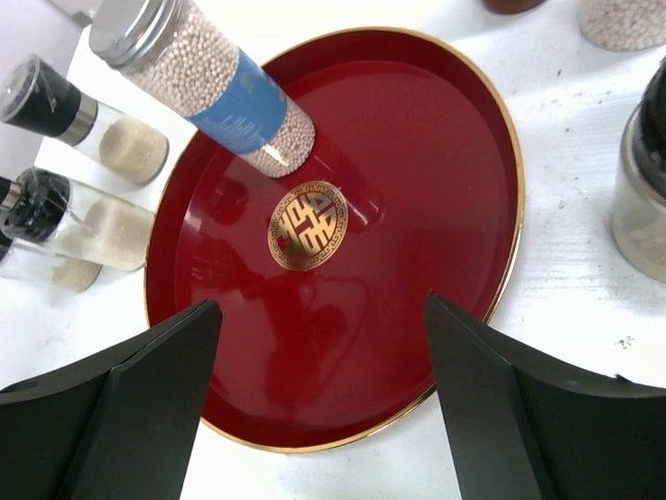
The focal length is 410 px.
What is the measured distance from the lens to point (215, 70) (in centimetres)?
23.8

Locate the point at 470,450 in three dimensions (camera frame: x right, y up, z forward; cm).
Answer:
(3.4, -4.9, 10.0)

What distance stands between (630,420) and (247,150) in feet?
0.92

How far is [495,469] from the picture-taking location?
0.08 metres

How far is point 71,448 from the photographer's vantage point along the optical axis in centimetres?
6.6

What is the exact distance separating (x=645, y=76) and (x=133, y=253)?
403 mm

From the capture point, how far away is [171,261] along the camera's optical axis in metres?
0.36

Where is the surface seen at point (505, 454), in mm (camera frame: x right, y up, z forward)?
(33, -39, 79)

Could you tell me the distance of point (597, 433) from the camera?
51 mm

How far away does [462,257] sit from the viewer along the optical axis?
0.24 meters

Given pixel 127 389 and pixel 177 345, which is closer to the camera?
pixel 127 389

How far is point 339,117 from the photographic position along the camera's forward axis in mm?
318

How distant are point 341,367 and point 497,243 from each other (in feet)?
0.39

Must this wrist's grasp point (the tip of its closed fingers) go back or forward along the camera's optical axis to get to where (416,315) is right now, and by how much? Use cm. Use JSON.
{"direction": "forward", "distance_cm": 9.2}

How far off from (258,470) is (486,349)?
0.23 meters

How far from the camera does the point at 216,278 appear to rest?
33.6cm

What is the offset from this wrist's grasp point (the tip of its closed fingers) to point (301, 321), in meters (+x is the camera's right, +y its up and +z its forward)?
(-0.018, -0.027, 0.133)

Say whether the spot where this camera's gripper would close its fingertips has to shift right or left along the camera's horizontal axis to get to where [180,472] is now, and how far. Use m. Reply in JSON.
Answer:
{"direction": "left", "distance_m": 0.037}

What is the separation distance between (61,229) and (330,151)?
0.23m

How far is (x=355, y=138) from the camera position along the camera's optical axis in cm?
30.5

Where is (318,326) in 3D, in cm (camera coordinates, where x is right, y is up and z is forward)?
(-1.1, -4.9, 27.4)

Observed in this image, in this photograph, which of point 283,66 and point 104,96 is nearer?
point 283,66

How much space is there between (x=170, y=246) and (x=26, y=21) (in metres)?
0.59

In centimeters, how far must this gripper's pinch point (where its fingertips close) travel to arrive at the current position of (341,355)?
11.9

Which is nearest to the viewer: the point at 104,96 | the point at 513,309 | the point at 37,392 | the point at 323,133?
the point at 37,392

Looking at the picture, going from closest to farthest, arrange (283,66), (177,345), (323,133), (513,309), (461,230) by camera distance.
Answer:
(177,345), (513,309), (461,230), (323,133), (283,66)
